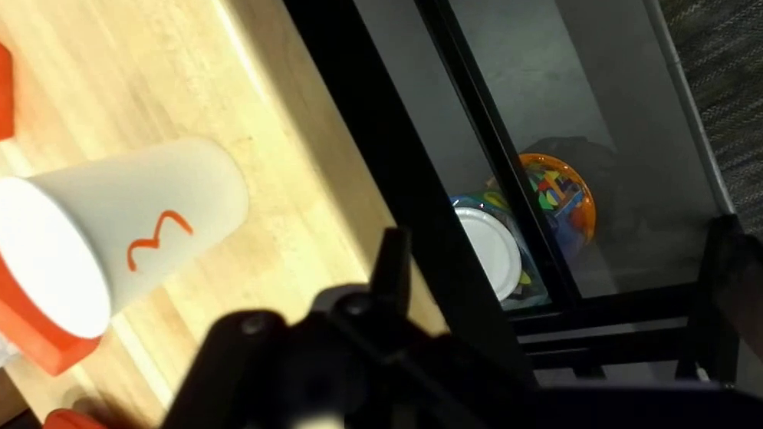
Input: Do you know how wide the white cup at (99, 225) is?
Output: around 66 mm
